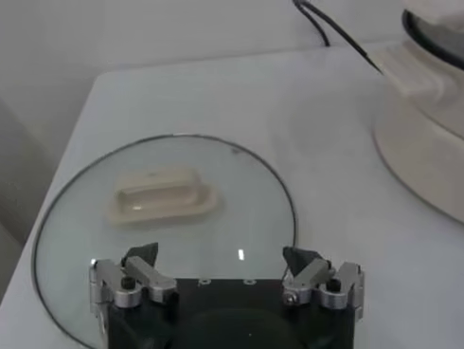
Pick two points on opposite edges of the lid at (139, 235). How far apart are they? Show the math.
Real size ≈ 28.4 cm
Endpoints: (33, 276), (281, 182)
Size in pixels = sqrt((281 - 33)^2 + (276 - 182)^2) = 265 px
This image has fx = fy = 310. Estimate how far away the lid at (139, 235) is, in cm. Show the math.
Depth = focal length * real size / size in pixels = 310 * 28.4 / 265 = 33.2 cm
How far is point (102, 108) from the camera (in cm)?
51.8
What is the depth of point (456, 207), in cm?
30.0
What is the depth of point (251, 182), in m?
0.37
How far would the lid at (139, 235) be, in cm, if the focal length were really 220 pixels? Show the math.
Depth = focal length * real size / size in pixels = 220 * 28.4 / 265 = 23.6 cm
